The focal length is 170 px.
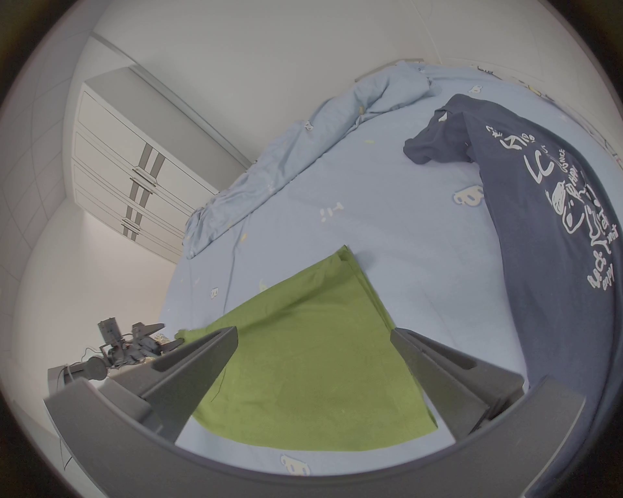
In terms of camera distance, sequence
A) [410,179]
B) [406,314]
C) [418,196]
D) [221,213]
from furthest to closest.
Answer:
1. [221,213]
2. [410,179]
3. [418,196]
4. [406,314]

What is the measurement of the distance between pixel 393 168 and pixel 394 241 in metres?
0.155

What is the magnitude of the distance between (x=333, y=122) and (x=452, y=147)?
37.0 cm

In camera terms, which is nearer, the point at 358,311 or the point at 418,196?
the point at 358,311

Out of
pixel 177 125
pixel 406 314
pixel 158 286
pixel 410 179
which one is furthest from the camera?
pixel 158 286

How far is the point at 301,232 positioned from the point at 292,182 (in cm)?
22.7

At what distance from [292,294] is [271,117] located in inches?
57.63

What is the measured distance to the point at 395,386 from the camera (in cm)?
12.2

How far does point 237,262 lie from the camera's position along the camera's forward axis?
44.5 cm

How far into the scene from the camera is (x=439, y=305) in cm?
14.3

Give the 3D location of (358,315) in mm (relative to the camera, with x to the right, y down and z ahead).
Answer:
(55, 79, 188)

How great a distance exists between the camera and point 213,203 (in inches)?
32.34

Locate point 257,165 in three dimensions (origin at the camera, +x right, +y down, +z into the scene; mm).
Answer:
(-230, -352, 652)

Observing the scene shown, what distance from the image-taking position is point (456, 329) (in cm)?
12.1

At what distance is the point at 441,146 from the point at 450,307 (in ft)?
0.775

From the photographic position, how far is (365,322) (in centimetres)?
17.8

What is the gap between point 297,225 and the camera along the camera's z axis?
1.169 ft

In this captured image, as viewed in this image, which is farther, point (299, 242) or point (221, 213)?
point (221, 213)

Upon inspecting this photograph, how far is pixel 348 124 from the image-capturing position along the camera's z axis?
432 millimetres

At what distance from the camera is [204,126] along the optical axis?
1088mm

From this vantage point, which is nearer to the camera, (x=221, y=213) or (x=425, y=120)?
(x=425, y=120)

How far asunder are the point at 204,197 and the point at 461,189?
1.466 meters

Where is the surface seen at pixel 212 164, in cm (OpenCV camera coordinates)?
(-78.2, -66.4, 112.1)
